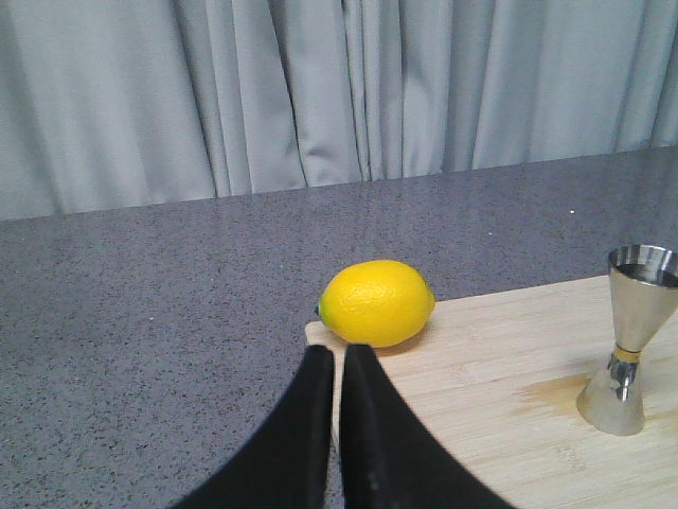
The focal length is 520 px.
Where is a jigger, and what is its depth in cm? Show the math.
Pixel: (632, 338)
Opposite edges: (609, 432), (651, 245)
Apparent span = sqrt((651 - 609)^2 + (432 - 245)^2) = 192 px
Real span ≈ 12.3 cm
Distance = focal length * real span / apparent span = 520 * 12.3 / 192 = 33.3 cm
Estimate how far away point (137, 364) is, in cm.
42.6
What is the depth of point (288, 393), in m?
0.09
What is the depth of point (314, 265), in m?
0.55
